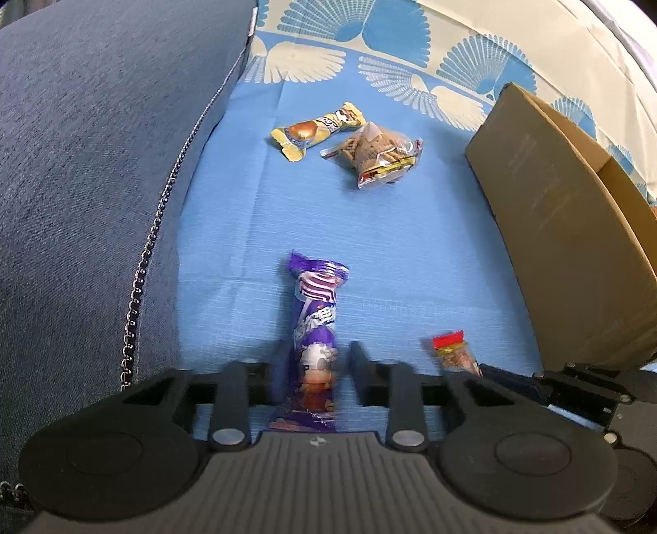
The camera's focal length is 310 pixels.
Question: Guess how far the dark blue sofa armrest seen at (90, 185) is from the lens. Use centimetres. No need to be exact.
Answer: 9 centimetres.

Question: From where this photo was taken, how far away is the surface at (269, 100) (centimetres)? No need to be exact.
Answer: 34 centimetres.

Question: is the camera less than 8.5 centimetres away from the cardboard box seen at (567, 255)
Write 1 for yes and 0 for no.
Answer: 0

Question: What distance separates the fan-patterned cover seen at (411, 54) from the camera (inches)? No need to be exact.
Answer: 17 inches.

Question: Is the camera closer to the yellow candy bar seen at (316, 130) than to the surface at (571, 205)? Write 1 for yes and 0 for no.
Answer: 0

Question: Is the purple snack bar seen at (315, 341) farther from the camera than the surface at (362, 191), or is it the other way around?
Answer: The surface at (362, 191).

